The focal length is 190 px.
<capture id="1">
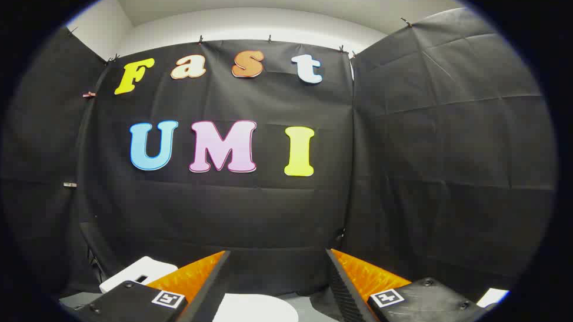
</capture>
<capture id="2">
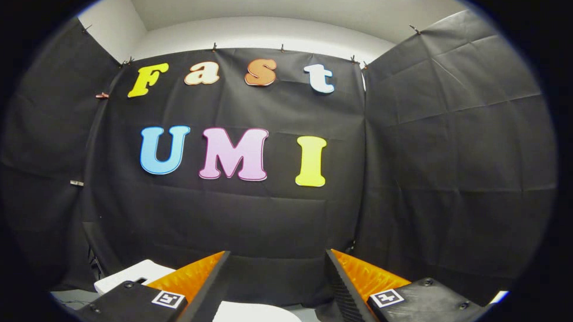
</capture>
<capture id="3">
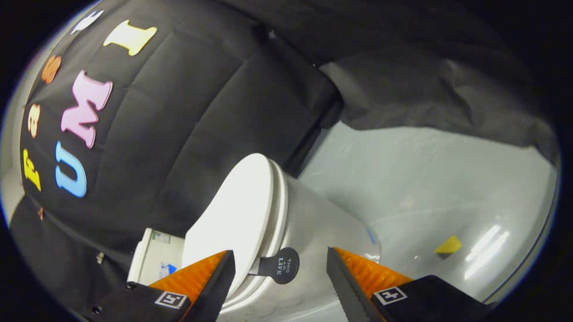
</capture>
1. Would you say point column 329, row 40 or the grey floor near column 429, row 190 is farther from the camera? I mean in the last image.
point column 329, row 40
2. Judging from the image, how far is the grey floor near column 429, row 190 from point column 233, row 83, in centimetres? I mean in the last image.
86.2 cm
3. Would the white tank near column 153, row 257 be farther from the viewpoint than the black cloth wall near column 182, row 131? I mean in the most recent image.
no
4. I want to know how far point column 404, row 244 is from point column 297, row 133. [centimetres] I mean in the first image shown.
91.1 cm
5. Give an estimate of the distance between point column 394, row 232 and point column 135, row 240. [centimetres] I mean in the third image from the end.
154.7 cm
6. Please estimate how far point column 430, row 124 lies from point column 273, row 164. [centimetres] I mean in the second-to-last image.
87.3 cm
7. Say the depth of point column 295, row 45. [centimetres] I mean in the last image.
71.4 cm
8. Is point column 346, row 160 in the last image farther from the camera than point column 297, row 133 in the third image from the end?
no
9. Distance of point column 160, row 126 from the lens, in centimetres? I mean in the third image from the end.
92.2 cm
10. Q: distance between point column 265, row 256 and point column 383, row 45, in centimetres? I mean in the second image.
234.2 cm
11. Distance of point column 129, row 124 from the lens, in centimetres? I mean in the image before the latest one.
91.1 cm
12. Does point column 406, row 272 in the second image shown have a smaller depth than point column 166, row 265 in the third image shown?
no
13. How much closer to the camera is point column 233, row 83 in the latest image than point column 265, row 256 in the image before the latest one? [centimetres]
18.0 cm
